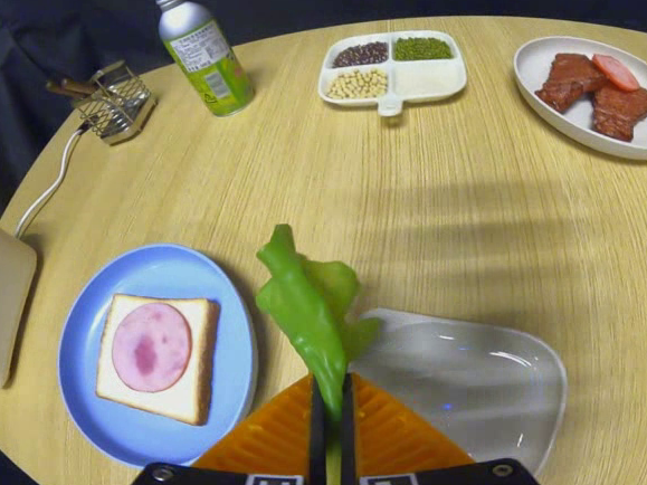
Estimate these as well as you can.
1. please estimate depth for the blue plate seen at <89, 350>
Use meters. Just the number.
0.266
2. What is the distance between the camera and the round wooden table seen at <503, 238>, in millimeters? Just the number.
238
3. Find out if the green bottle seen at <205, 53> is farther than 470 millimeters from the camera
no
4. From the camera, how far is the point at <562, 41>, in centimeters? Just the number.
28.7
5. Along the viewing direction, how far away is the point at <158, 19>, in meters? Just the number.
0.600
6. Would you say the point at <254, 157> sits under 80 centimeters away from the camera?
yes
